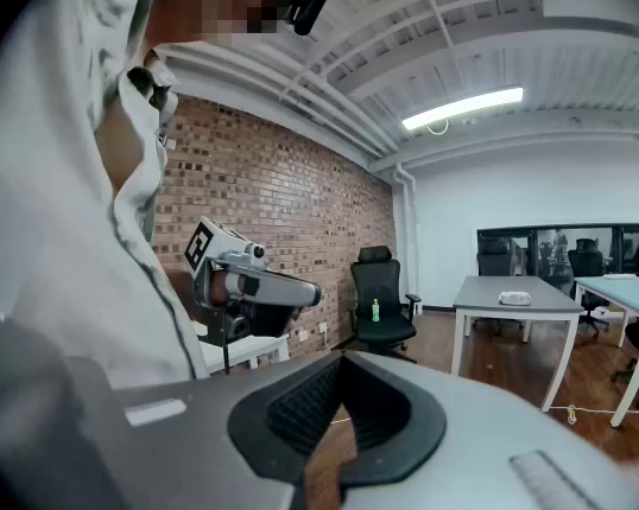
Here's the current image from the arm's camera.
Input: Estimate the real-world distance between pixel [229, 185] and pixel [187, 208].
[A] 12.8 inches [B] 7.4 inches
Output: [A] 12.8 inches
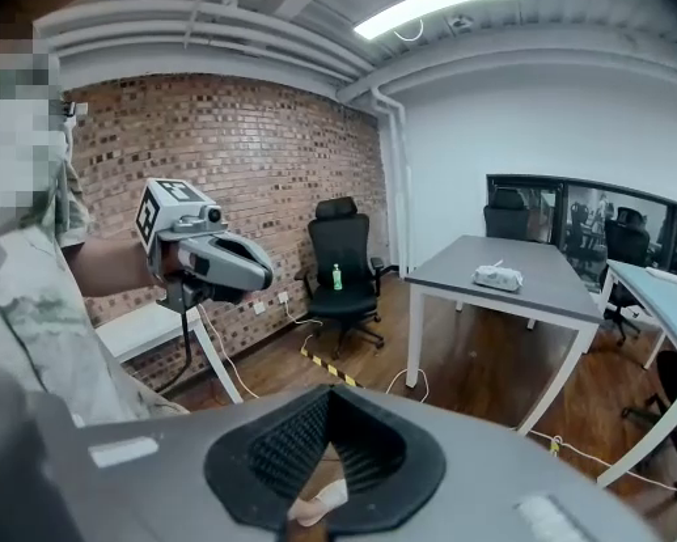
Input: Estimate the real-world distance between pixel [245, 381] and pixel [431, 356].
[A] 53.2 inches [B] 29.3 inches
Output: [A] 53.2 inches
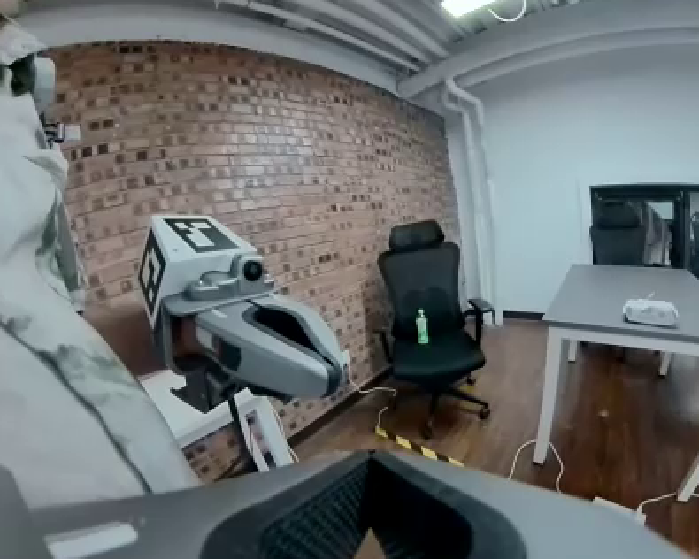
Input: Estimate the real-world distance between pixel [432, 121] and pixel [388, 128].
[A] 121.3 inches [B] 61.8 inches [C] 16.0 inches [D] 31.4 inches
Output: [D] 31.4 inches
